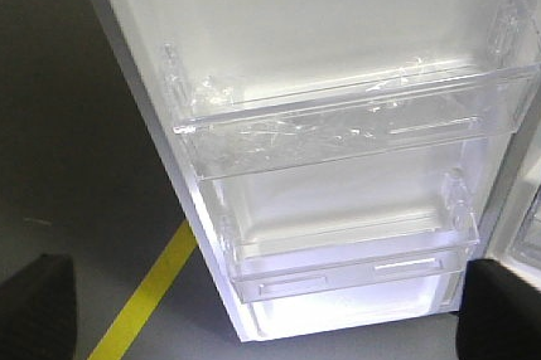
- Give the along-axis distance from the fingertip plane to the fridge. Report lengths in cm.
- 41.3 centimeters.
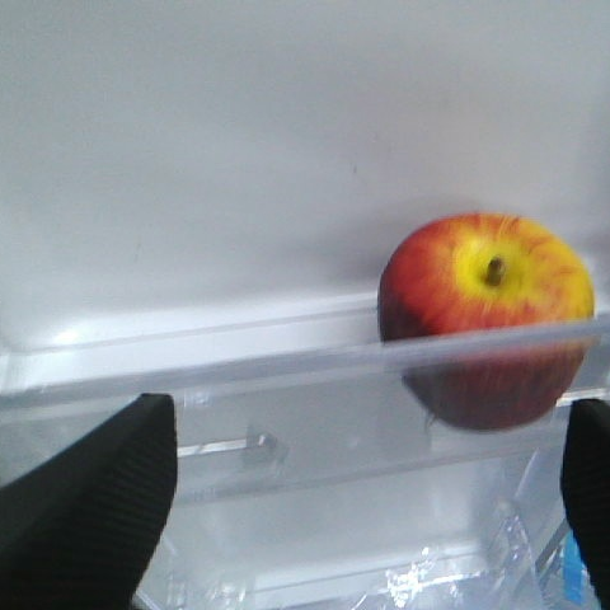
- Give the along-axis distance from the fingertip plane to the apple. Report lengths in cm.
- 8.5 centimeters.
